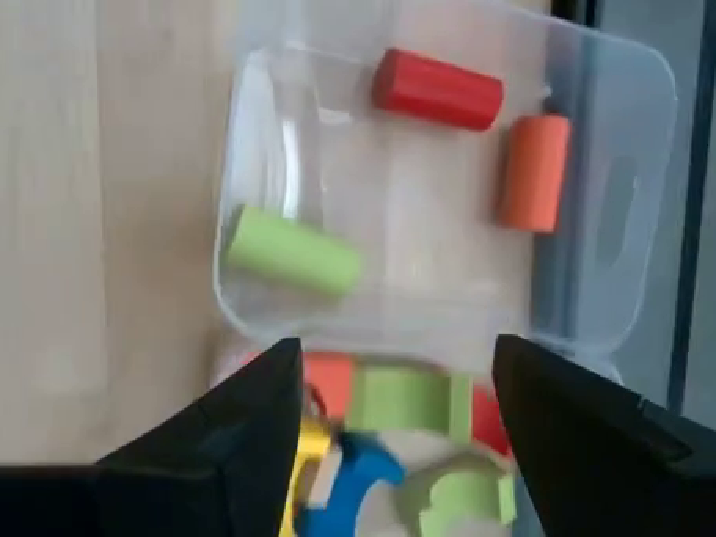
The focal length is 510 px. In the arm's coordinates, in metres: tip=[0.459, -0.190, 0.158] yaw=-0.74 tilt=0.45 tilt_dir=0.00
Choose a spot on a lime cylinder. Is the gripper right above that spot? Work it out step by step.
Lime cylinder: pixel (280, 250)
Where the gripper would land: (263, 300)
Offset right in the picture ≈ 0.003 m
Offset up in the picture ≈ 0.025 m
Picture right, in the arm's axes = (cos(yaw), sin(yaw)) = (cos(-0.74), sin(-0.74)) = (0.738, -0.674)
Picture up, in the arm's axes = (-sin(yaw), cos(yaw)) = (0.674, 0.738)
Move = offset right × picture right + offset up × picture up = 0.003 × (0.738, -0.674) + 0.025 × (0.674, 0.738) = (0.019, 0.016) m
Goal = tip + move = (0.459, -0.190) + (0.019, 0.016) = (0.478, -0.174) m
Distance to move = √(0.019² + 0.016²) = 0.025 m
Lined up (within 0.02 m)? 0.025 ≥ 0.02, so no
